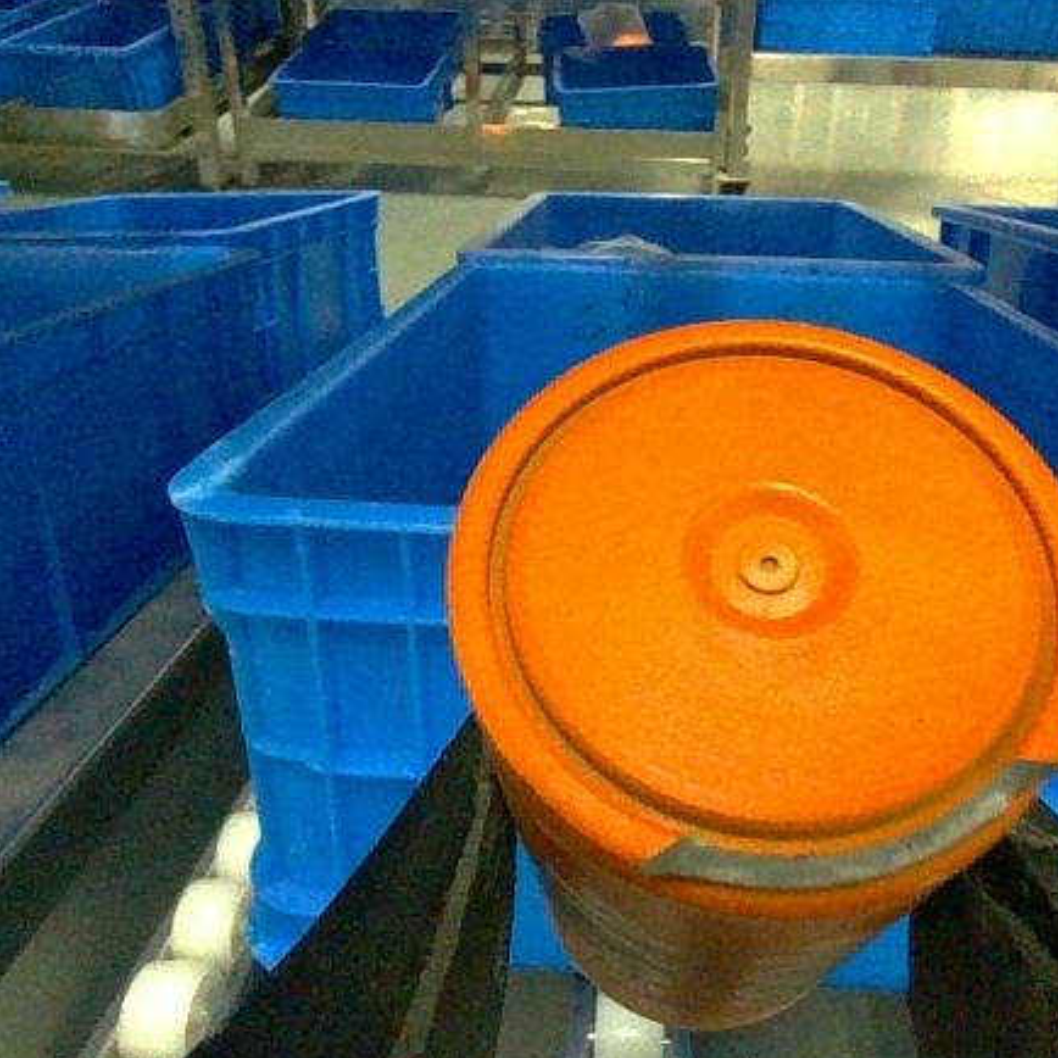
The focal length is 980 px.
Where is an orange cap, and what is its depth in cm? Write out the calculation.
Location: (773, 588)
Opposite edges: (763, 324), (787, 854)
Size in pixels = sqrt((787 - 763)**2 + (854 - 324)**2) = 531 px
True size ~ 3.6 cm
Distance = focal length * true size / size in pixels = 980 * 3.6 / 531 = 6.6 cm
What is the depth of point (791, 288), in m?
0.64
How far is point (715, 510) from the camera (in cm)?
6.7
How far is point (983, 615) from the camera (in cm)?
6.4
